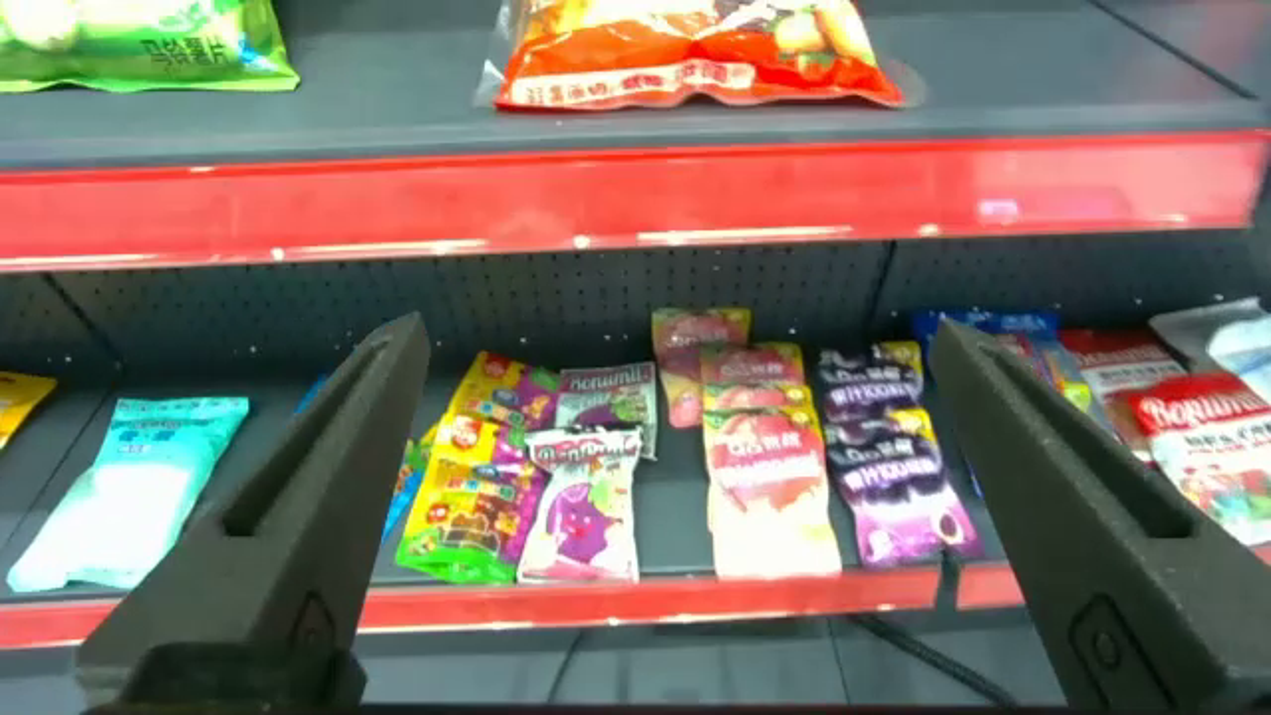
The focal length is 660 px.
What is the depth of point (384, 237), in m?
0.275
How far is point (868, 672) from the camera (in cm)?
88.2
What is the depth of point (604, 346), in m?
0.753
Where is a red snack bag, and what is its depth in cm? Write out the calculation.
Location: (610, 52)
Edges: (513, 54), (872, 54)
Apparent size = 872 - 513 = 359 px
Real size ~ 15.6 cm
Depth = focal length * real size / apparent size = 660 * 15.6 / 359 = 28.7 cm
